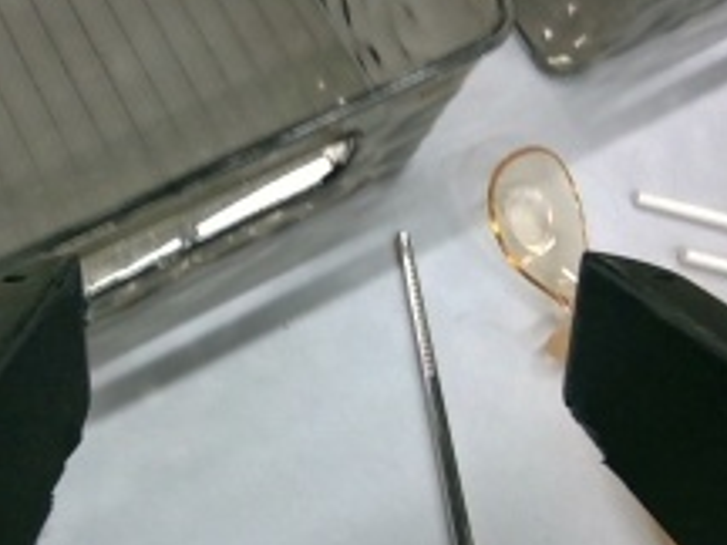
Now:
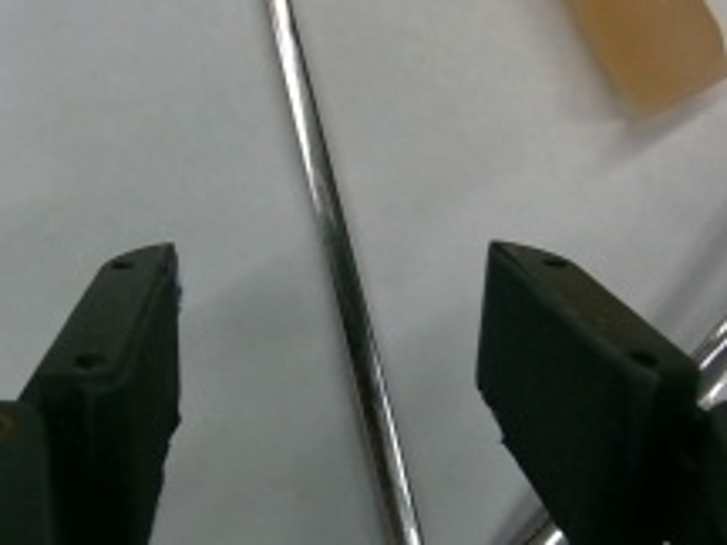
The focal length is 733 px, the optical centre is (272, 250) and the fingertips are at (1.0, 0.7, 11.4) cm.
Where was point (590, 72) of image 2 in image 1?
out of view
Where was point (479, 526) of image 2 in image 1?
out of view
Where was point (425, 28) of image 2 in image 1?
[551, 516]
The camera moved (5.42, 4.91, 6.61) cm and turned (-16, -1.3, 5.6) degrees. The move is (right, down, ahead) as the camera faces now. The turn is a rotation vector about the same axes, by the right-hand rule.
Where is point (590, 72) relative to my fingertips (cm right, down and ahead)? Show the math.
In image 1: out of view, so can't triangulate
Depth by eye: about 13.7 cm
Right of the camera = (x - centre x) * depth / focal length = (590 - 272) * 13.7 / 733 = 5.9 cm
Down from the camera = (y - centre y) * depth / focal length = (72 - 250) * 13.7 / 733 = -3.3 cm
From the fingertips = (right, down, depth) - fingertips = (5.9, -3.3, 13.7) - (1.0, 0.7, 11.4) = (4.9, -4.0, 2.3) cm
Would the fingertips close on that exact spot? no
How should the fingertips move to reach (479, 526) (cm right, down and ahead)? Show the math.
In image 1: out of view, so can't triangulate
Depth by eye: about 13.8 cm
Right of the camera = (x - centre x) * depth / focal length = (479 - 272) * 13.8 / 733 = 3.9 cm
Down from the camera = (y - centre y) * depth / focal length = (526 - 250) * 13.8 / 733 = 5.2 cm
From the fingertips = (right, down, depth) - fingertips = (3.9, 5.2, 13.8) - (1.0, 0.7, 11.4) = (2.9, 4.5, 2.4) cm
Would the fingertips close on that exact spot? no
